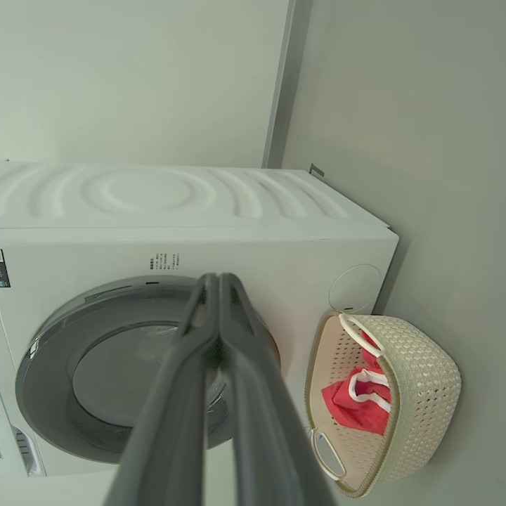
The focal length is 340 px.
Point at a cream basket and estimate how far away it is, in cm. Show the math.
Pixel: (351, 466)
Endpoints: (305, 393), (448, 422)
Size in pixels = √((448 - 305)² + (422 - 393)²) = 146 px
Physical size ≈ 25.7 cm
Depth = focal length × physical size / size in pixels = 340 × 25.7 / 146 = 59.8 cm
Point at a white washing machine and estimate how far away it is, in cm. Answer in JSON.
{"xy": [57, 255], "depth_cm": 52.3}
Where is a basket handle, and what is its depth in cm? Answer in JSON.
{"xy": [348, 320], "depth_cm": 57.1}
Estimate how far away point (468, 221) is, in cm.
50.3
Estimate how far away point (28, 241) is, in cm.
50.7
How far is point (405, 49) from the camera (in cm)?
60.9
